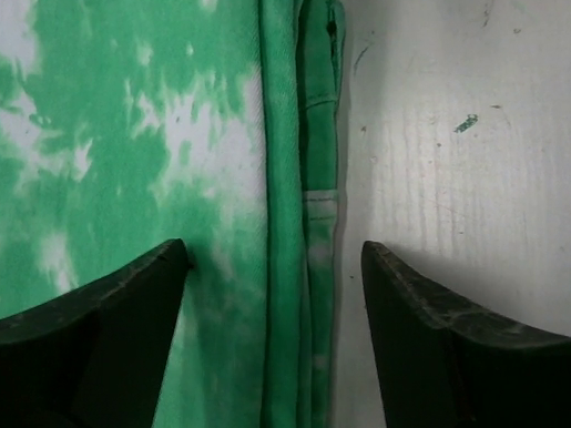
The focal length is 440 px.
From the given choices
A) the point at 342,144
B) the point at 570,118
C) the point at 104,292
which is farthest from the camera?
the point at 342,144

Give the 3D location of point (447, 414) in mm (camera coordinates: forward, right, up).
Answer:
(69, 26, -32)

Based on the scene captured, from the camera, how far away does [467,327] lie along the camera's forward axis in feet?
0.250

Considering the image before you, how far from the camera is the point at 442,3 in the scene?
0.146 metres

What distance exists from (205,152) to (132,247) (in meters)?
0.048

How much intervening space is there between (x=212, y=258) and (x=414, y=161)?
0.246ft

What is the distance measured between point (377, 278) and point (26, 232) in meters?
0.148

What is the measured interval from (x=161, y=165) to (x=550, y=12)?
13.4 cm

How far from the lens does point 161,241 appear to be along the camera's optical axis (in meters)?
0.151

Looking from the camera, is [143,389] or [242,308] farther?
[242,308]

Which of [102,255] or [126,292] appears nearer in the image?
[126,292]

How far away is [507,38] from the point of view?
0.135 meters

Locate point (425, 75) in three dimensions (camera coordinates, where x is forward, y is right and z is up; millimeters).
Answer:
(147, 48, 47)

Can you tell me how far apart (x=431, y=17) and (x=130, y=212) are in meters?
0.127

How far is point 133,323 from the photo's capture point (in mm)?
104

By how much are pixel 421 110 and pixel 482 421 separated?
0.109 m

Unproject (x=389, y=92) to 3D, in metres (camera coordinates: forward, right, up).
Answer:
(0.153, 0.037, 0.043)

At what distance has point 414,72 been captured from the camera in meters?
0.149

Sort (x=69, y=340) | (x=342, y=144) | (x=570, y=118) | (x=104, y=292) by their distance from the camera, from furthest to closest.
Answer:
1. (x=342, y=144)
2. (x=570, y=118)
3. (x=104, y=292)
4. (x=69, y=340)

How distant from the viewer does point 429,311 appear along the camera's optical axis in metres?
0.086

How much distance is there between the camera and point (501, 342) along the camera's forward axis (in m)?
0.064

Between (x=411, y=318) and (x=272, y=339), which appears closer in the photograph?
(x=411, y=318)

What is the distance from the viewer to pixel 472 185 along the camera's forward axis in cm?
13.9
